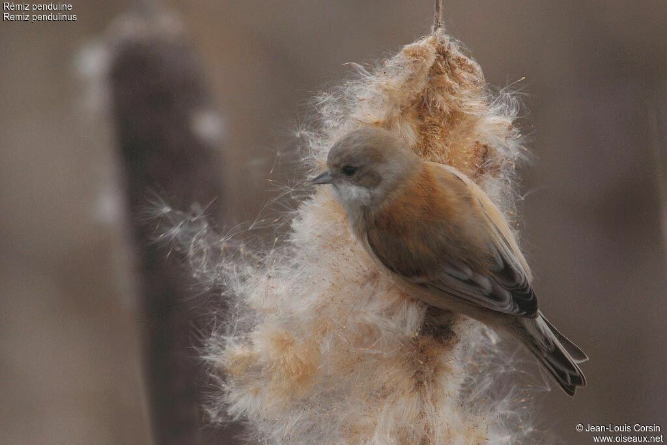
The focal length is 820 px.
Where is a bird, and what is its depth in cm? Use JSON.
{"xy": [444, 242], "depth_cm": 23.5}
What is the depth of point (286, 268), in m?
0.261
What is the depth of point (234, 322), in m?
0.266
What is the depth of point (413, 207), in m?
0.241
